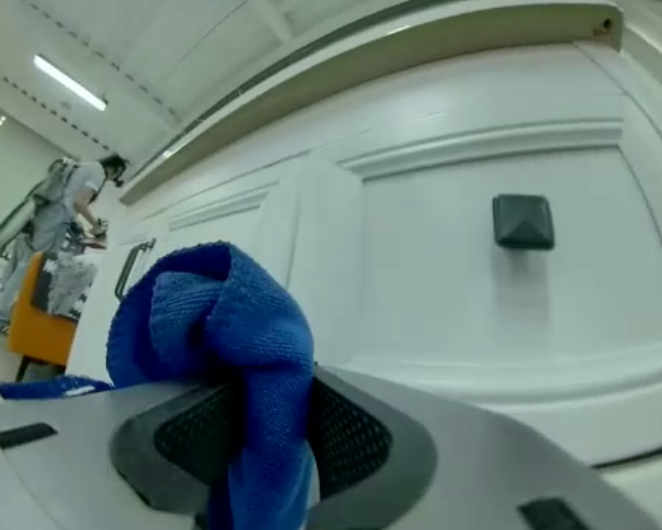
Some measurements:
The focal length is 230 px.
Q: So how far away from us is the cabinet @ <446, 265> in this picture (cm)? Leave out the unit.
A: 12.8
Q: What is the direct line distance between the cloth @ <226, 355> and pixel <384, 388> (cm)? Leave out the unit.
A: 6.0
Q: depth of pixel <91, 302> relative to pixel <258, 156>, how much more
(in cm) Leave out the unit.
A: 14.8
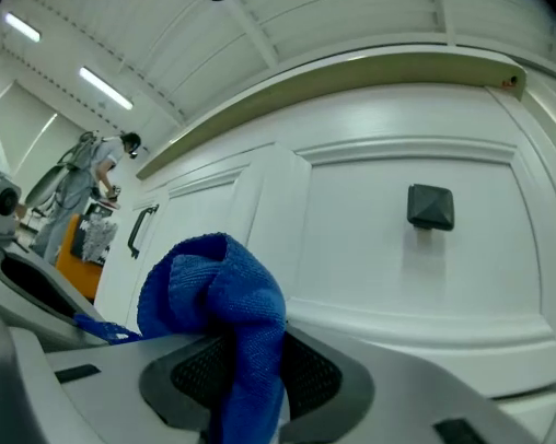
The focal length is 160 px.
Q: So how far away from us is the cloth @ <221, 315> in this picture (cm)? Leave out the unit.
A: 7.1
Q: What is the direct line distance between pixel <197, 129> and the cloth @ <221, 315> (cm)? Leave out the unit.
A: 38.2
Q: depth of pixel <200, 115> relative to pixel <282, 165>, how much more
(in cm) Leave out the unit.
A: 222.5
